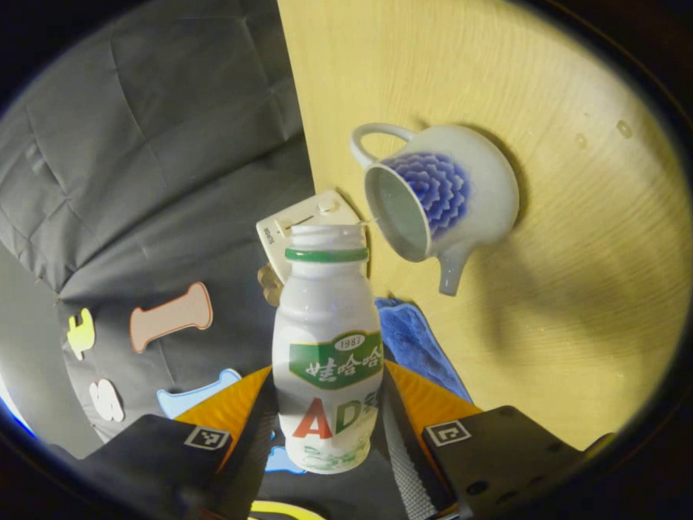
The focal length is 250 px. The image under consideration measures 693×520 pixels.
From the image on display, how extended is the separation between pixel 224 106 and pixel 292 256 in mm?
656

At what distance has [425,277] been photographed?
1.144 feet

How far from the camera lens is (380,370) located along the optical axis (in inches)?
4.45

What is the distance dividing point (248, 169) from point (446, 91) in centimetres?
66.7

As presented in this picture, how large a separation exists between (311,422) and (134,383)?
2.476ft

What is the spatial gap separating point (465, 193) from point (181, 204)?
2.539 feet

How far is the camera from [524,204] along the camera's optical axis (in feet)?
0.46

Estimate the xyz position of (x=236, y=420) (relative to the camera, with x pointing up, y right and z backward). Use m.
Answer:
(-0.070, -0.040, -0.069)

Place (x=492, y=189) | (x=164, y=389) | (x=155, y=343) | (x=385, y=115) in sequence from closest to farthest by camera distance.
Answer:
1. (x=492, y=189)
2. (x=385, y=115)
3. (x=164, y=389)
4. (x=155, y=343)

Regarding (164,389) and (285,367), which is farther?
(164,389)

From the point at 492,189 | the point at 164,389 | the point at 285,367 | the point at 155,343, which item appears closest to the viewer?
the point at 285,367

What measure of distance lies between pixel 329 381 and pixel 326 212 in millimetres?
340

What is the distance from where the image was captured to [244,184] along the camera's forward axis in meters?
0.68

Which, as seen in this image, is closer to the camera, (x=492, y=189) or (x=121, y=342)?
(x=492, y=189)

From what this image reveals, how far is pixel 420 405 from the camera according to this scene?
0.09m

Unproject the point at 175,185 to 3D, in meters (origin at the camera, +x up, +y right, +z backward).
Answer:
(0.252, -0.496, -0.578)

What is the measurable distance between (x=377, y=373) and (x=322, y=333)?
0.04 m

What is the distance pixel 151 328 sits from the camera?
1.722ft

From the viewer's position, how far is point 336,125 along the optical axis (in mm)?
342

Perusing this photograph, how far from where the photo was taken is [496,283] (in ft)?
0.68

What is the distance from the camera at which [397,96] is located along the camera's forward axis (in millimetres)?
188

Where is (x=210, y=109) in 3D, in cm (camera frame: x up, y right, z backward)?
(45.1, -34.5, -46.8)

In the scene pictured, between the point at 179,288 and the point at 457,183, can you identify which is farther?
the point at 179,288
